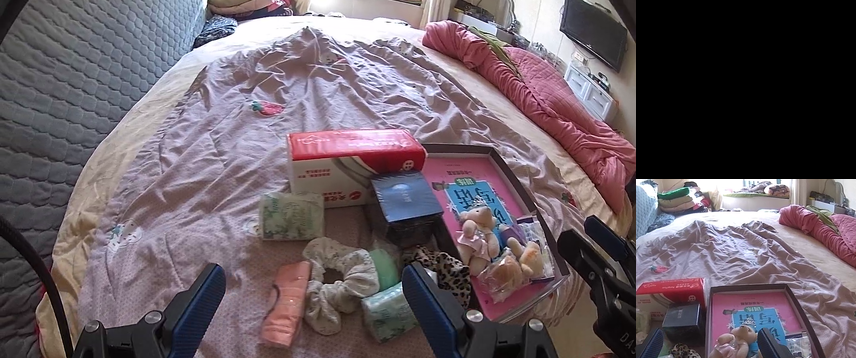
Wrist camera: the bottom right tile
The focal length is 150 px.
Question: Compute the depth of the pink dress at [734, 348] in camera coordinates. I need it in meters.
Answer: 0.242 meters

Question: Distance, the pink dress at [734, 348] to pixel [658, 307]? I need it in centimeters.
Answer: 20.5 centimeters

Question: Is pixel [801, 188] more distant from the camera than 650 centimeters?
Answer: no

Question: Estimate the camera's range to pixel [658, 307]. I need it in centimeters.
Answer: 30.3 centimeters

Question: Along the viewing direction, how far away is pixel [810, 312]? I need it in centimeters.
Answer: 37.1 centimeters

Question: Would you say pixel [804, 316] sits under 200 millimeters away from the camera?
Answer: no

